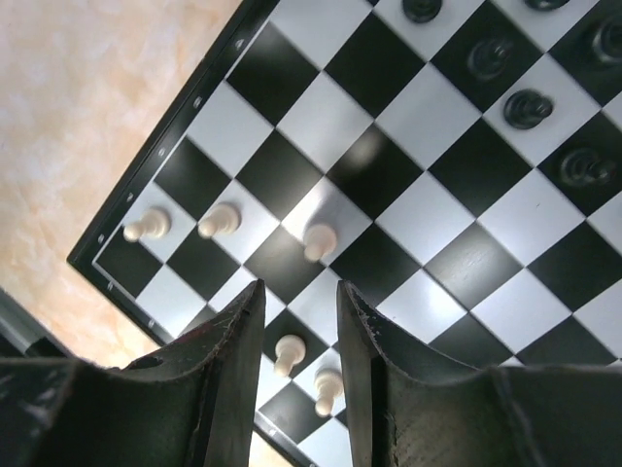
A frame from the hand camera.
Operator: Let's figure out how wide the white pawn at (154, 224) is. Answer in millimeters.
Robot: 12 mm
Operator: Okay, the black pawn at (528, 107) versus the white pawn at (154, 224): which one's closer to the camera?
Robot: the black pawn
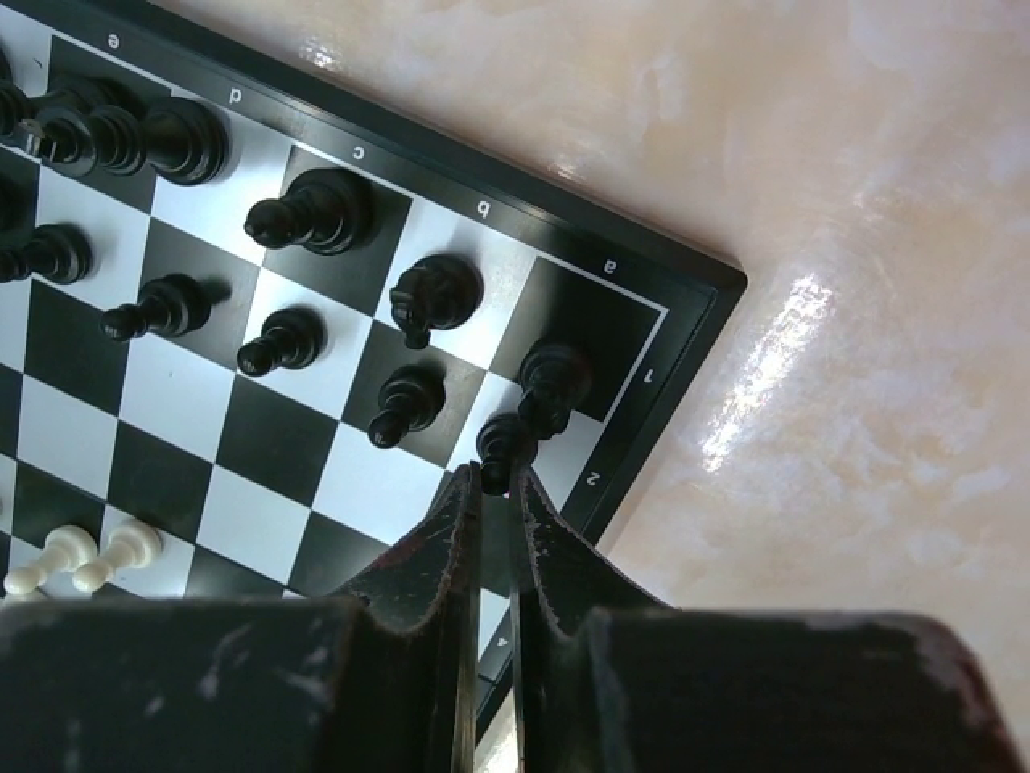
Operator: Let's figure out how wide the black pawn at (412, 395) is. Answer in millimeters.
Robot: 15 mm
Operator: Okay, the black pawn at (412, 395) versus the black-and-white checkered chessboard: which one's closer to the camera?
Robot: the black pawn
